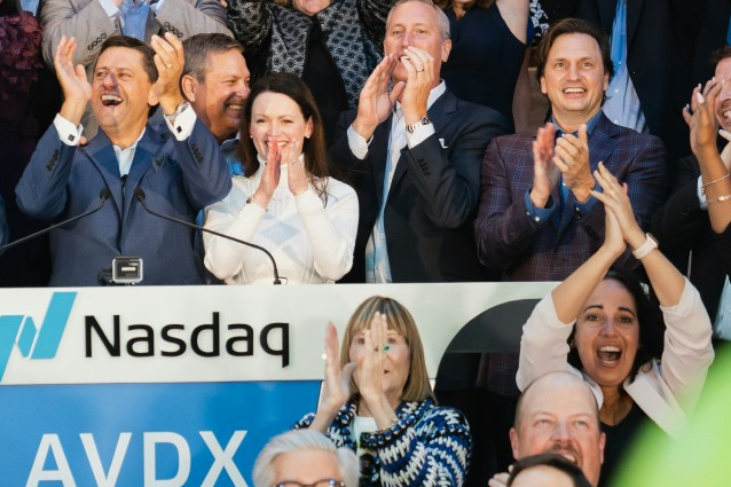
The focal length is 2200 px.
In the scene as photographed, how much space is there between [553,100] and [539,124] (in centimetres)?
74

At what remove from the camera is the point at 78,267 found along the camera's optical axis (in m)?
5.76

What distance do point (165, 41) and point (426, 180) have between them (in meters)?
0.88

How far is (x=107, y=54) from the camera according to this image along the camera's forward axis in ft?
19.7

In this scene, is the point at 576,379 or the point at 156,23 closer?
the point at 576,379

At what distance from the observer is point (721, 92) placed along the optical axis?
6.15 meters

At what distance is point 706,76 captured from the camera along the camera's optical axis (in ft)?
23.2

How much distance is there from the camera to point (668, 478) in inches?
126

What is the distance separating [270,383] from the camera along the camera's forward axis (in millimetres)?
5199

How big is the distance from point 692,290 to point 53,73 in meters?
2.26

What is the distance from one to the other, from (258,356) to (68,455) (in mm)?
501

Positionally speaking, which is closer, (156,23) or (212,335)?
(212,335)

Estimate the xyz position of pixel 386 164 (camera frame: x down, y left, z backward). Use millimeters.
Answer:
(-219, -59, -6082)

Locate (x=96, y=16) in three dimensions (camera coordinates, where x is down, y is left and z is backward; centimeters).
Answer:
(-70, 83, -671)

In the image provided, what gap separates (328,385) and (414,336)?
0.24 metres

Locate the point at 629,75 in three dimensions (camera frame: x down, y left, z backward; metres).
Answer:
(-0.55, -0.86, -7.15)

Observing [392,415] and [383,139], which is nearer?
[392,415]

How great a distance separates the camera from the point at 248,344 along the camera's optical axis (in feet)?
17.0

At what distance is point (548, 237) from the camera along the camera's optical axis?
583cm

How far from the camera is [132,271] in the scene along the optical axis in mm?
5315

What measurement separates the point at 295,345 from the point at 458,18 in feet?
6.85
